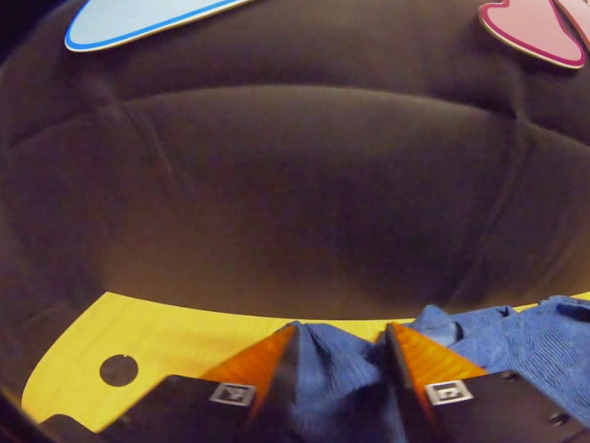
**Question:** What is the direct line distance between the surface at (208, 394) and the surface at (472, 399)?
**Answer:** ~90 millimetres.

**Question:** Has the surface at (472, 399) got more than 20 millimetres of space between it and the camera? (yes/no)
**Answer:** Yes.

**Question:** How far would I have to move to get from the surface at (443, 366) to the surface at (202, 396) in a straight line?
**Answer:** ~98 millimetres.

**Question:** Give me the depth of the surface at (220, 370).
**Answer:** ~96 millimetres.

**Question:** Work out how far the surface at (212, 375) is from the camera's viewpoint.
**Answer:** ~91 millimetres.

**Question:** If I'm looking through this camera, how far away is the surface at (443, 366)?
**Answer:** ~84 millimetres.

**Question:** distance camera the surface at (202, 396)
**Answer:** ~70 millimetres.

**Question:** Quick sanity check: the surface at (441, 407) more than 30 millimetres out from the camera? (yes/no)
**Answer:** Yes.

